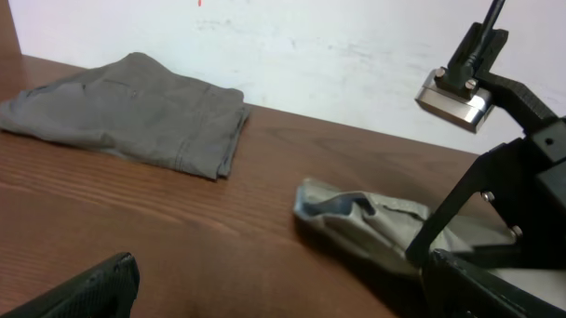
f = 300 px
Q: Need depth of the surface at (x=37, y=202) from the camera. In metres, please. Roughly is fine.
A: 0.30 metres or so.
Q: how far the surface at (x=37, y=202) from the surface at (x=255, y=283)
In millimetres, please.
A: It comes to 231 millimetres.
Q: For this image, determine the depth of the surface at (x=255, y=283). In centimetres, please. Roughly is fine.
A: Approximately 27 centimetres.
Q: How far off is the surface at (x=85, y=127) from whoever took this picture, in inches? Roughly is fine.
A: It's 14 inches away.
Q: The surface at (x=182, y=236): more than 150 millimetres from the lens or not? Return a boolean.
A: true
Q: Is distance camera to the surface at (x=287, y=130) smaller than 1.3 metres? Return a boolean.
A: true
